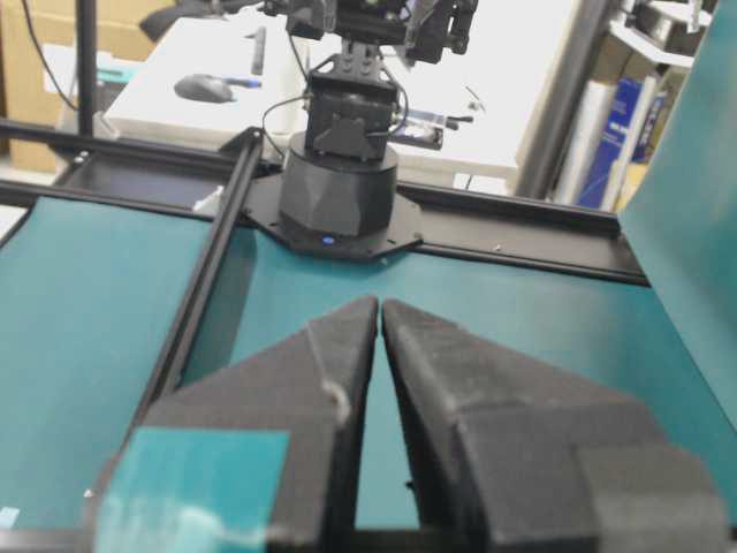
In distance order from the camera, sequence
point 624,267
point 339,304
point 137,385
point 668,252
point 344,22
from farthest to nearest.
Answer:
point 624,267 → point 668,252 → point 339,304 → point 344,22 → point 137,385

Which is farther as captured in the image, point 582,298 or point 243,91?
point 243,91

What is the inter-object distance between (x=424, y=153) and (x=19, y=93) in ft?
5.735

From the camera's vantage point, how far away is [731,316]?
2.185ft

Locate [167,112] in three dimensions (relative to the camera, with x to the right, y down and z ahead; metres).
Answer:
(-0.284, -0.254, 1.084)

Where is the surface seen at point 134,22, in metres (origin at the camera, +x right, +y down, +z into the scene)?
(-0.681, -0.785, 2.216)

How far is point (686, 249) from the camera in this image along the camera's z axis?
756mm

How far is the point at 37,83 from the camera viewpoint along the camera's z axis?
234.9 cm

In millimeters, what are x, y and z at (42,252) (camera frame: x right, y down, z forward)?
(-304, -33, 706)

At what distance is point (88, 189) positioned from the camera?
0.839 metres

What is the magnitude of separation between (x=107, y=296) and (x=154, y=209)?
175 millimetres

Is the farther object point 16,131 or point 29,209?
point 16,131

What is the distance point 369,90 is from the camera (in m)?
0.726

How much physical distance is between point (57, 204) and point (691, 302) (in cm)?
65.7

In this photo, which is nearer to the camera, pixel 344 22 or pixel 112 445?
pixel 112 445

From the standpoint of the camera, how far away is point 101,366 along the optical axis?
58.3 centimetres

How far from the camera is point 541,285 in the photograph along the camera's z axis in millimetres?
822

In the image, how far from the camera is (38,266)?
68.6 centimetres

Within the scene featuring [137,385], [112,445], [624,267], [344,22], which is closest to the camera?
[112,445]

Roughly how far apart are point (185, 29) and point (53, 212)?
33.19 inches

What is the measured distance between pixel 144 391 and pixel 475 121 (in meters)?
0.945

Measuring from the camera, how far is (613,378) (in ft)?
2.264

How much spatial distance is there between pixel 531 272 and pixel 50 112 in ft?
6.669
